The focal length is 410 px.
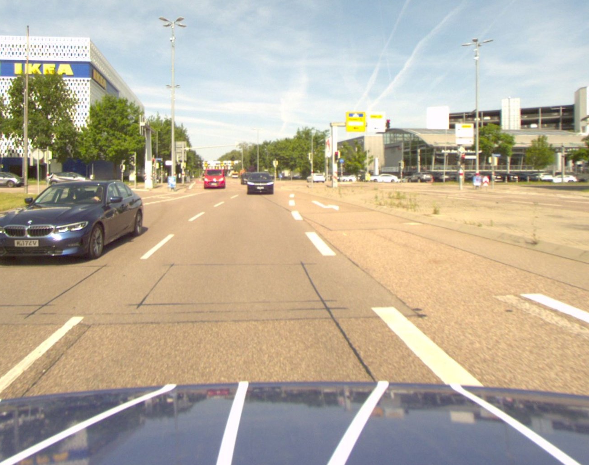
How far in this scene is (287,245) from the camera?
9.39 m

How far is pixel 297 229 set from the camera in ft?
39.5

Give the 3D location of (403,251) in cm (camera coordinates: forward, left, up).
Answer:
(878, -212, -33)

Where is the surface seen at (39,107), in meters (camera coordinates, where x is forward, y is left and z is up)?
(63.20, 43.38, 20.92)

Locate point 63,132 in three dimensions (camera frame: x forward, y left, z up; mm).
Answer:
(61386, 37490, 16042)

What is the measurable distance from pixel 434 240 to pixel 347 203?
1042 centimetres

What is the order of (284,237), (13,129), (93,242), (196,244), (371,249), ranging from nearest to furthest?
1. (93,242)
2. (371,249)
3. (196,244)
4. (284,237)
5. (13,129)

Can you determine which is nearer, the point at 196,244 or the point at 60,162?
the point at 196,244

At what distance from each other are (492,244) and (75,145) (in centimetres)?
7269

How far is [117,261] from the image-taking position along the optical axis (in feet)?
25.3

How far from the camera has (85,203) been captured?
9699 mm

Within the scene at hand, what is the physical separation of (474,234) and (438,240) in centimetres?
88

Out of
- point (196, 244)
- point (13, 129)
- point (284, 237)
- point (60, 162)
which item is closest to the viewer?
point (196, 244)

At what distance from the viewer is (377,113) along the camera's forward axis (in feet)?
123

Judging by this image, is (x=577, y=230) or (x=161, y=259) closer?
(x=161, y=259)

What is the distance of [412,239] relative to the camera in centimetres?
1026

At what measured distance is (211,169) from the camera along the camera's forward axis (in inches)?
1539

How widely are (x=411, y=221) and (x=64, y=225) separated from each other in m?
10.1

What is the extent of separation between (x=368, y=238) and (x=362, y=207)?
815cm

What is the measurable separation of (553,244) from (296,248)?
4.80 metres

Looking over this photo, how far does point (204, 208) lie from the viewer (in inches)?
753

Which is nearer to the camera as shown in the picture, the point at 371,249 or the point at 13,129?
the point at 371,249

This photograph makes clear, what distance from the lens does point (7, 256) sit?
632 cm
